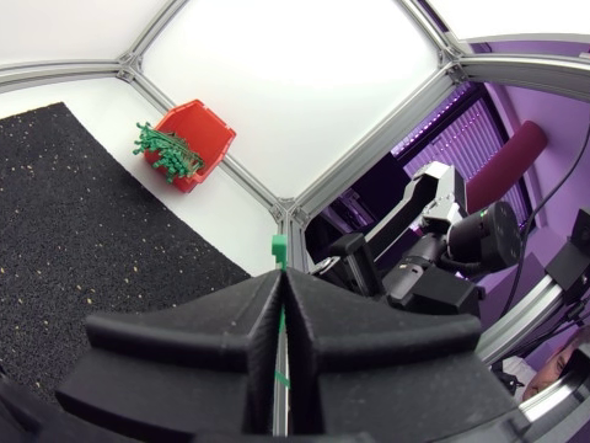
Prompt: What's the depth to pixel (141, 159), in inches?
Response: 19.9 in.

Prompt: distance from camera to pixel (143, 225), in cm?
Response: 38.9 cm.

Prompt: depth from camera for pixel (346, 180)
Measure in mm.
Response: 833 mm.

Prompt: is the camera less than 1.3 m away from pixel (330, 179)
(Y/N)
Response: Y.

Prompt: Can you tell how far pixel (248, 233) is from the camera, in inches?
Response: 26.4 in.

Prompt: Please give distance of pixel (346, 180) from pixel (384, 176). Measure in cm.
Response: 128.1 cm.

